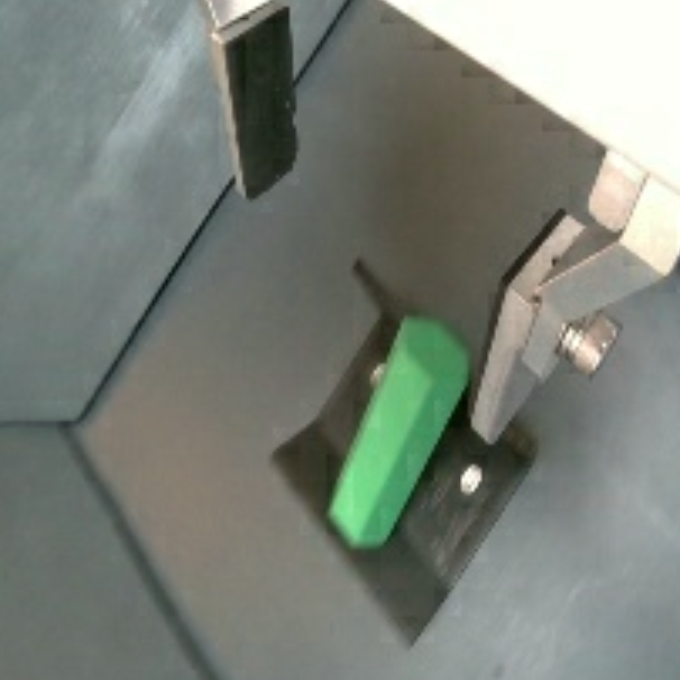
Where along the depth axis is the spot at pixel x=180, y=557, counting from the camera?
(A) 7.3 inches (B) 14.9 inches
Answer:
B
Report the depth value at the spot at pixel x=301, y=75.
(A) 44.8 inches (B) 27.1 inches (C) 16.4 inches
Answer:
C
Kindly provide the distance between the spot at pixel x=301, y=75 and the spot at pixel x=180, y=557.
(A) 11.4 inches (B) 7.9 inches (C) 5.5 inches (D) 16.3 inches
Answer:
A
